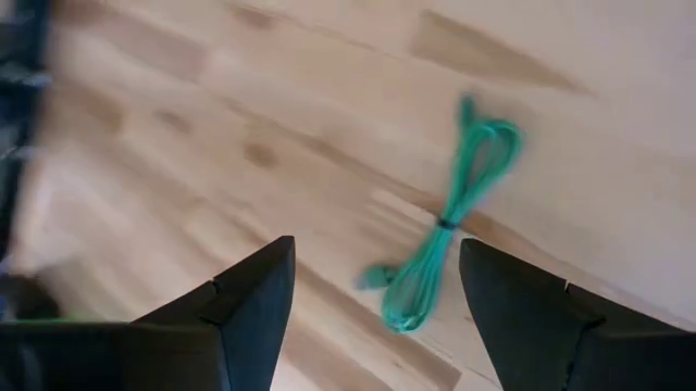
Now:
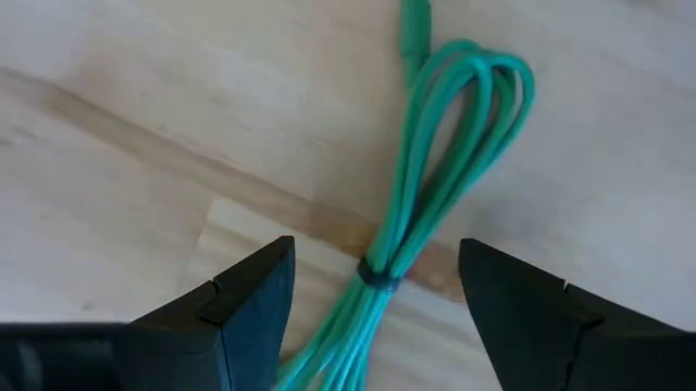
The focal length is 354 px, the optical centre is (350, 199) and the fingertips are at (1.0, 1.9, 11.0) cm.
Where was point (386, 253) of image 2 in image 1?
[448, 212]
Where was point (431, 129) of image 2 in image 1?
[471, 157]
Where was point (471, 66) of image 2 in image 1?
[483, 129]
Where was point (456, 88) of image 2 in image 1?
[477, 141]
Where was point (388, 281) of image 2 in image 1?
[449, 224]
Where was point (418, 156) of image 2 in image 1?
[459, 173]
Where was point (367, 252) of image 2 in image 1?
[441, 213]
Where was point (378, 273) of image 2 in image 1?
[444, 221]
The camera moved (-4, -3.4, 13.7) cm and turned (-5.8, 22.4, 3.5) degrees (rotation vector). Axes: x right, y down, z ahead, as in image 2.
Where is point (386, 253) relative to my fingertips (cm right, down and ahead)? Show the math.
Match in image 1: (448, 212)
Lens distortion: small
With the camera's turn undone = (448, 212) rotated by (5.8, -22.4, -3.5) degrees = (307, 174)
Shift in x = 307 - 386 = -79 px
Pixels from centre = 307 - 350 = -43 px
Depth = (focal length * move right - pixels from centre * move ahead) / shift = (354 * (-4) - (-43) * 13.7) / (-79) = (-1416 - (-589.1)) / (-79) = -826.9 / (-79) = 10.5 cm
Right of the camera = (x - centre x) * depth / focal length = (386 - 350) * 10.5 / 354 = 1.1 cm
Down from the camera = (y - centre y) * depth / focal length = (253 - 199) * 10.5 / 354 = 1.6 cm
Offset = (right, down, depth) - fingertips = (1.1, 1.6, 10.5) - (1.0, 1.9, 11.0) = (0.1, -0.3, -0.5) cm
Between the fingers? yes
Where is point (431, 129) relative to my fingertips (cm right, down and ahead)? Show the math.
Match in image 1: (471, 157)
Lens distortion: small
With the camera's turn undone = (471, 157) rotated by (5.8, -22.4, -3.5) degrees = (325, 120)
Shift in x = 325 - 431 = -106 px
Pixels from centre = 325 - 350 = -25 px
Depth = (focal length * move right - pixels from centre * move ahead) / shift = (354 * (-4) - (-25) * 13.7) / (-106) = (-1416 - (-342.5)) / (-106) = -1073.5 / (-106) = 10.1 cm
Right of the camera = (x - centre x) * depth / focal length = (431 - 350) * 10.1 / 354 = 2.3 cm
Down from the camera = (y - centre y) * depth / focal length = (129 - 199) * 10.1 / 354 = -2.0 cm
Offset = (right, down, depth) - fingertips = (2.3, -2.0, 10.1) - (1.0, 1.9, 11.0) = (1.3, -3.9, -0.9) cm
Between the fingers? no
